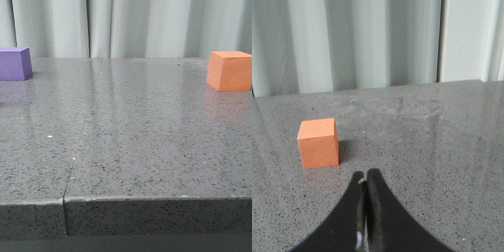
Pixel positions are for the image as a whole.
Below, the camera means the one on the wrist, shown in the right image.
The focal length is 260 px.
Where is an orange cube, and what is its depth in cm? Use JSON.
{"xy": [319, 141], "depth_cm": 41.8}
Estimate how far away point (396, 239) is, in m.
0.064
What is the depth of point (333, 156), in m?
0.435
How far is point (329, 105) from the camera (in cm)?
66.4
